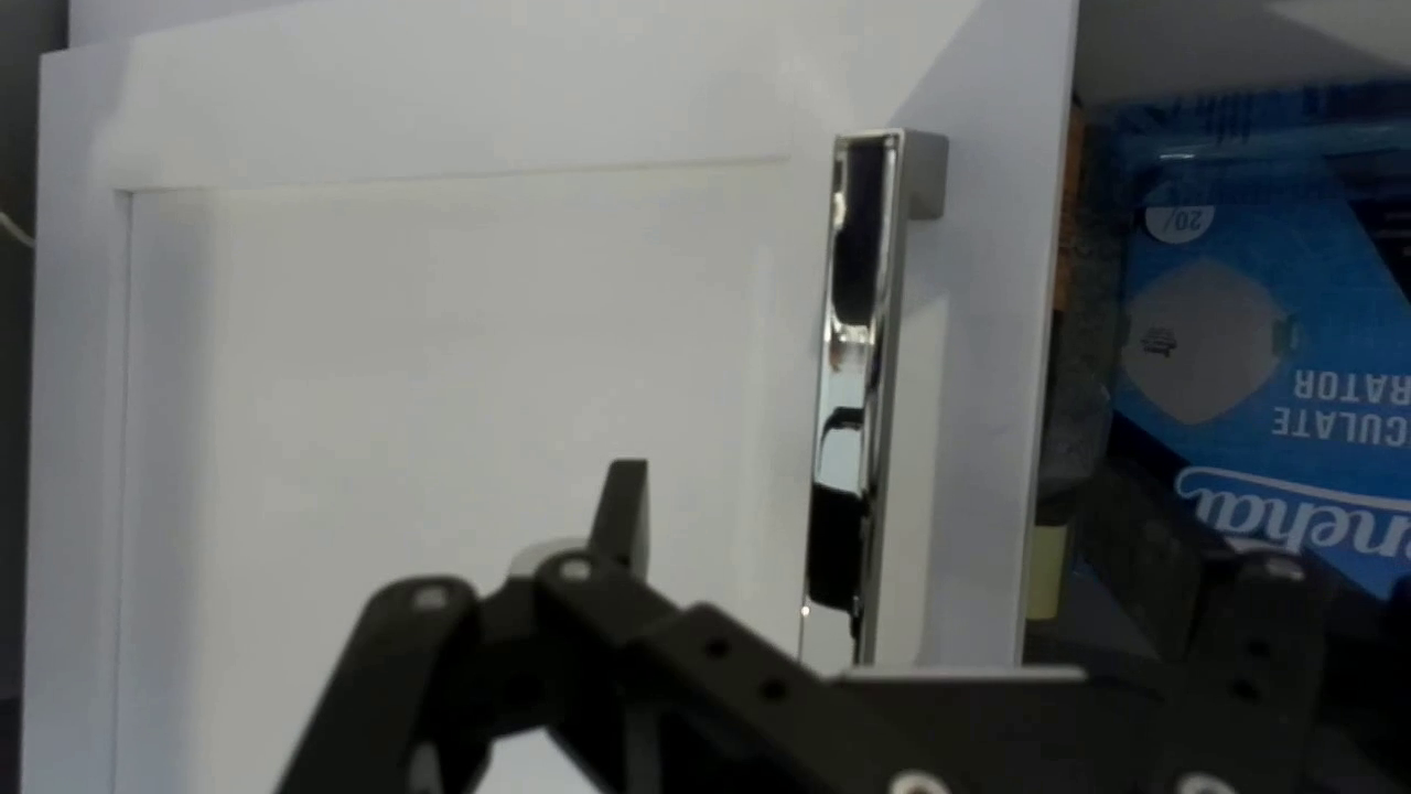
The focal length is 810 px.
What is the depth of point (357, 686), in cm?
9.1
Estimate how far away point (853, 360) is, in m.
0.149
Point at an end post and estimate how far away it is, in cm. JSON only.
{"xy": [928, 178], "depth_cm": 16.3}
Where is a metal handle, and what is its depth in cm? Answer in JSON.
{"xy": [849, 385], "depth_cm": 14.9}
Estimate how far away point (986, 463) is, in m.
0.167
